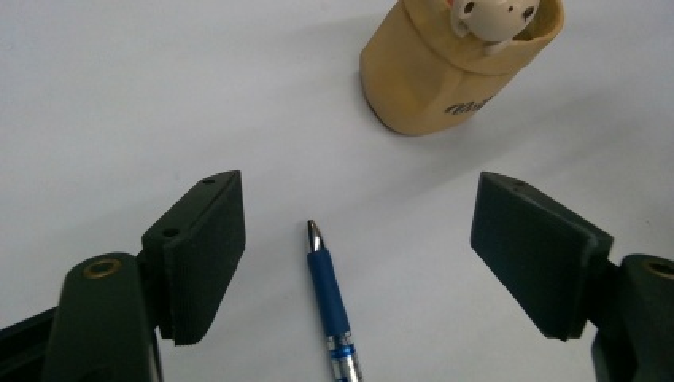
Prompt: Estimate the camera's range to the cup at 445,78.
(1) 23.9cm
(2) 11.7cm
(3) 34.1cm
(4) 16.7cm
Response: (4)

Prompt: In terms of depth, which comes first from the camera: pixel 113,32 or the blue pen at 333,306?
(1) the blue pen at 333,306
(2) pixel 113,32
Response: (1)

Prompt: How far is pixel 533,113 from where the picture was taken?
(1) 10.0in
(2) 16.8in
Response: (1)

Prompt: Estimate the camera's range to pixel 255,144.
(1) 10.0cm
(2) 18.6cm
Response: (2)

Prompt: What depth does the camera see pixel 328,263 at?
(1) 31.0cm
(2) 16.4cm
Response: (2)

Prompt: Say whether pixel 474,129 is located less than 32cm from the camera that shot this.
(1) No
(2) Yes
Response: (2)

